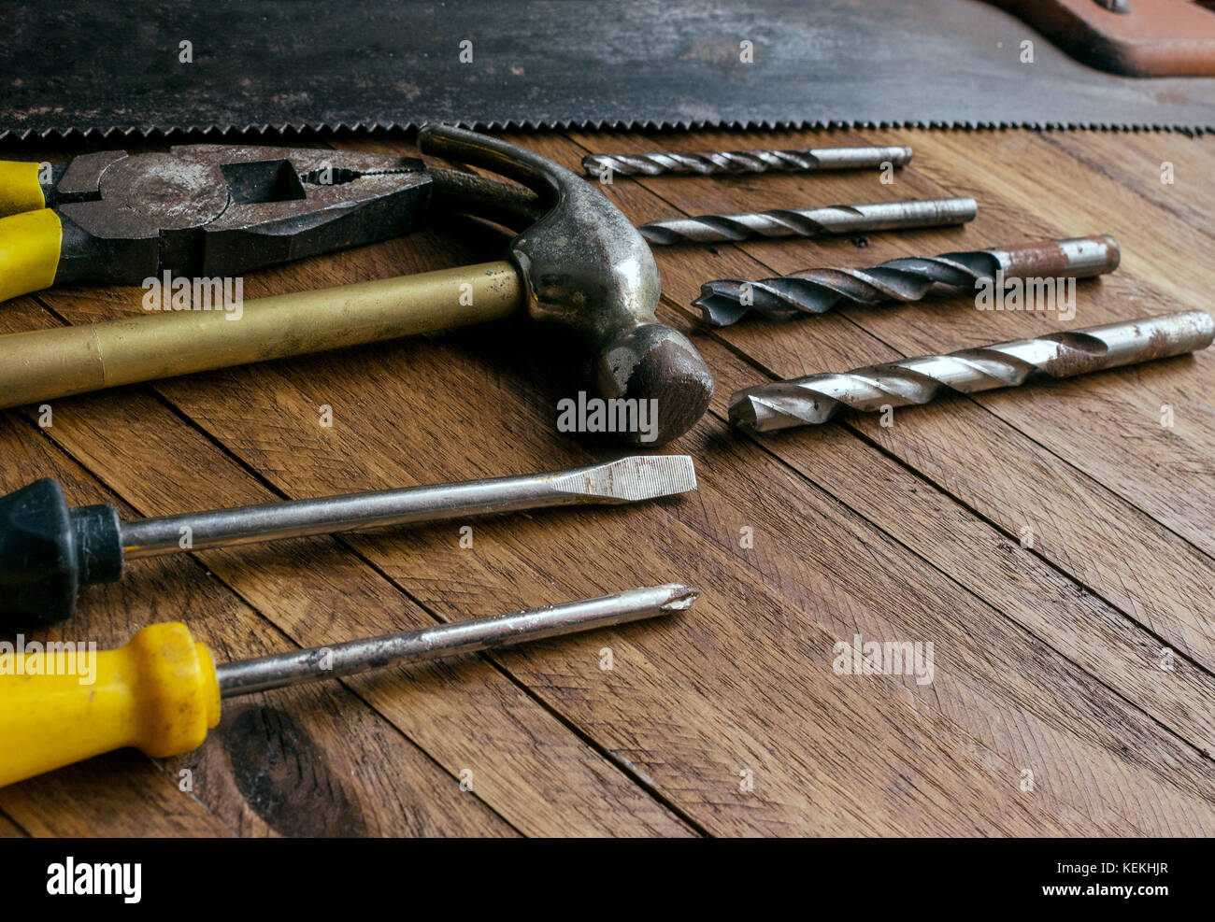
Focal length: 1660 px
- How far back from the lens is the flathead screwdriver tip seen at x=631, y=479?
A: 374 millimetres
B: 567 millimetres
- A
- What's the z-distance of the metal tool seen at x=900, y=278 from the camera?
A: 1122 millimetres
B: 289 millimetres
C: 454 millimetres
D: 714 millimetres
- C
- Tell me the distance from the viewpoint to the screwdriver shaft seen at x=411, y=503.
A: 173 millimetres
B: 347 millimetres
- B
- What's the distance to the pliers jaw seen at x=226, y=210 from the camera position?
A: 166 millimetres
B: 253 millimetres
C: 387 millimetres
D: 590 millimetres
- C
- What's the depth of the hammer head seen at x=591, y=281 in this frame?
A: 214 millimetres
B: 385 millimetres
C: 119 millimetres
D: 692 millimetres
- B
